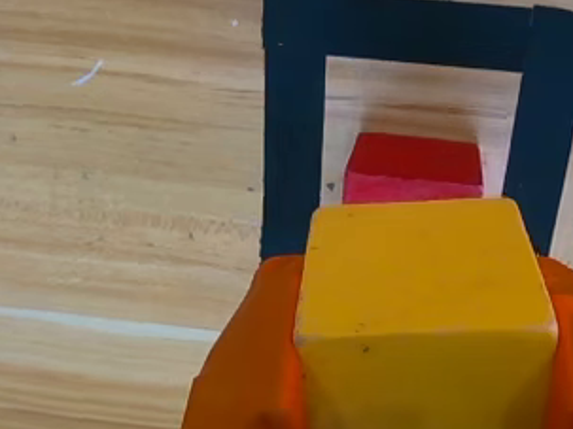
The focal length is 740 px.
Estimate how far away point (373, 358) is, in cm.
11.4
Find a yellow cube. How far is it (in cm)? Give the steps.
Location: (426, 335)
Edges: (295, 339), (554, 328)
Span in pixels = √((554 - 295)² + (339 - 328)²) = 259 px
Real span ≈ 3.9 cm
Distance from the camera = focal length · real span / span in pixels = 740 · 3.9 / 259 = 11.1 cm
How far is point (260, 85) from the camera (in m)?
0.241
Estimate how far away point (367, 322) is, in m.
0.114
